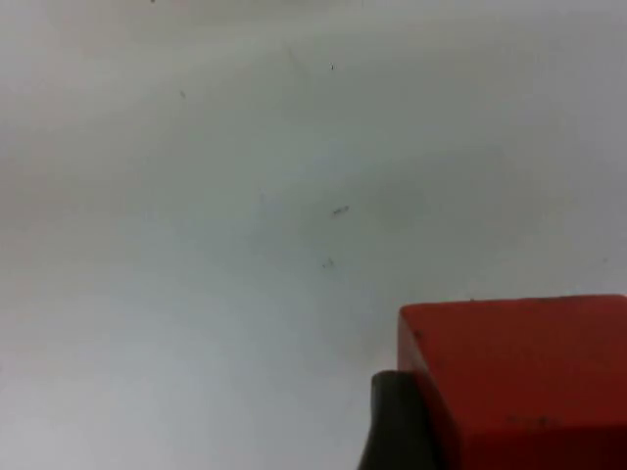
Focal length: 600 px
The red block at (519, 377) sits 94 mm from the camera.
The depth at the table at (245, 245) is 393 mm.
The point at (302, 452) sits 397 mm from the camera.
